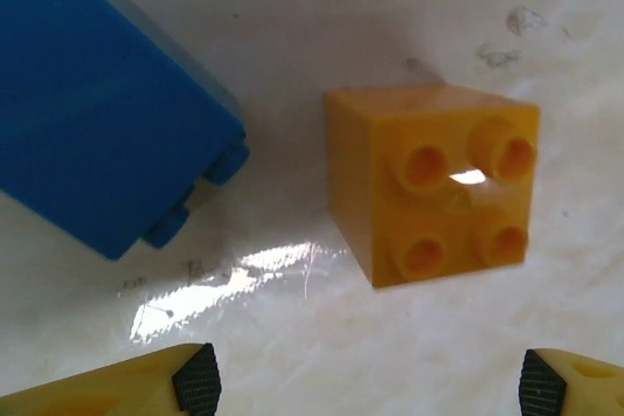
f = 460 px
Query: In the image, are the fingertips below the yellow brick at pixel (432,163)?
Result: Yes.
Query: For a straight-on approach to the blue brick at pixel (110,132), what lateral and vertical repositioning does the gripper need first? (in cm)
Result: Jog 3.9 cm to the left and 5.1 cm up.
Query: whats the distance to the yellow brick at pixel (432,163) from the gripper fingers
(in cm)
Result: About 4.6 cm from the yellow brick at pixel (432,163).
